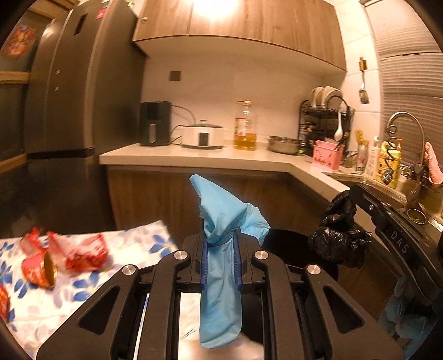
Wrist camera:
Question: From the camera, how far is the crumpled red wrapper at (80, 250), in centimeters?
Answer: 23.1cm.

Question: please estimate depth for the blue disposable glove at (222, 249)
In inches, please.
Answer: 3.8in.

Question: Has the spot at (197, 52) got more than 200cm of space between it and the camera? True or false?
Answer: False.

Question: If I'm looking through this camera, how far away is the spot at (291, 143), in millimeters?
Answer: 1085mm.

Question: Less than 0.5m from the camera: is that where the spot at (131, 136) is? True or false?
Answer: False.

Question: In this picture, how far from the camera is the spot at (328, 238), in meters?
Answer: 0.153m.

